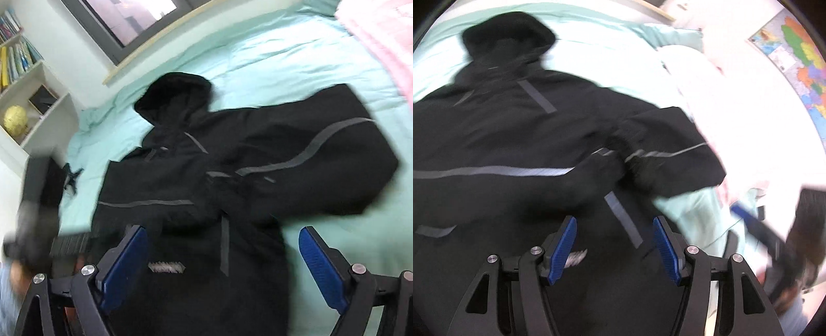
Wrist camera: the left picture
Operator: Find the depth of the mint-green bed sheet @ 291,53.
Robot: Close to 48.3 centimetres.
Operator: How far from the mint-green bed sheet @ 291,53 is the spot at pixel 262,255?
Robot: It's about 55.0 centimetres.
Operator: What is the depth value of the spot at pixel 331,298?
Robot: The depth is 6.4 centimetres.
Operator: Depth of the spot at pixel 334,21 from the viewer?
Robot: Depth: 44.9 centimetres.
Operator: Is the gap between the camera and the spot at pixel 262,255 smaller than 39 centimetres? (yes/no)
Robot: yes
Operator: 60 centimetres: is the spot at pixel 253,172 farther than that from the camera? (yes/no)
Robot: no
